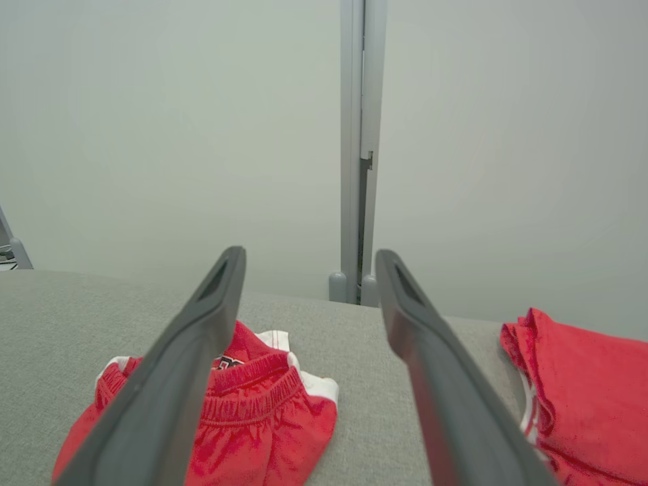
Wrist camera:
> Which is nearer to us in this shot, the spot at pixel column 179, row 223 or the folded red garment @ column 626, row 397?
The folded red garment @ column 626, row 397, it seems.
> Between the folded red garment @ column 626, row 397 and the spot at pixel column 325, row 279, what's the distance (cm)? No need to be exact.
About 54 centimetres apart.
> Depth of the spot at pixel column 592, row 85 from the viewer (cm)? No need to be exact.
It's roughly 48 centimetres from the lens.
> Tell me which of the spot at pixel column 325, row 279 and the spot at pixel column 522, row 201 is more distant from the lens.
The spot at pixel column 325, row 279 is more distant.
> So is the spot at pixel column 278, row 202 further from the camera than 130 centimetres, would you say? Write 1 for yes and 0 for no.
0
> For this image, determine the depth of the spot at pixel column 323, row 199. [cm] No need to be exact.
Close to 65 centimetres.
> What distance separates the spot at pixel column 316, row 74 from the camera (cm)? No need to be exact.
55 centimetres.
